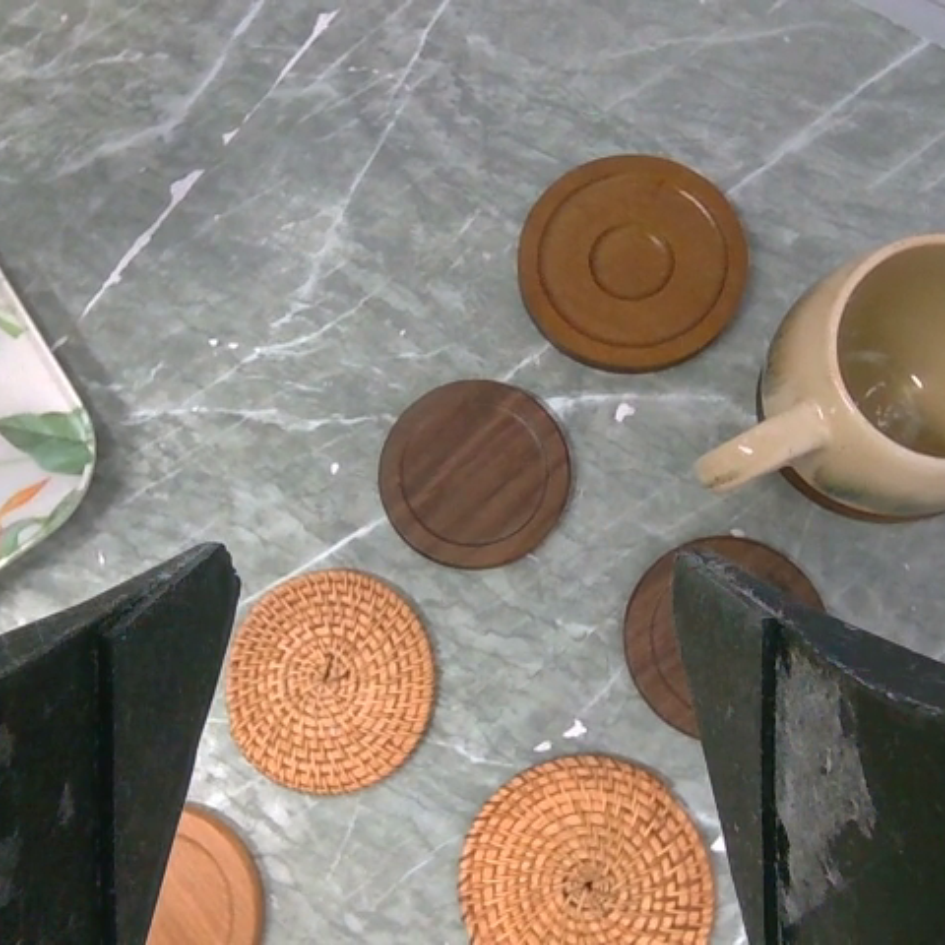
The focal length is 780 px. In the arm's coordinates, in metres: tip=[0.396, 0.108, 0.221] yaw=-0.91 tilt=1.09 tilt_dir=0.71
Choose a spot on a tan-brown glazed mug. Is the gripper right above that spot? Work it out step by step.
Tan-brown glazed mug: pixel (920, 378)
Going straight down, the gripper lands at: (516, 598)
Error right in the picture ≈ 0.176 m
Error up in the picture ≈ 0.093 m
Picture right, in the arm's axes = (cos(yaw), sin(yaw)) = (cos(-0.91), sin(-0.91)) = (0.614, -0.790)
Picture up, in the arm's axes = (-sin(yaw), cos(yaw)) = (0.790, 0.614)
Move = error right × picture right + error up × picture up = 0.176 × (0.614, -0.790) + 0.093 × (0.790, 0.614) = (0.182, -0.082) m
Goal = tip + move = (0.396, 0.108) + (0.182, -0.082) = (0.578, 0.026) m
Length of the move = √(0.182² + (-0.082)²) = 0.200 m
Lined up (within 0.02 m)? 0.200 ≥ 0.02, so no
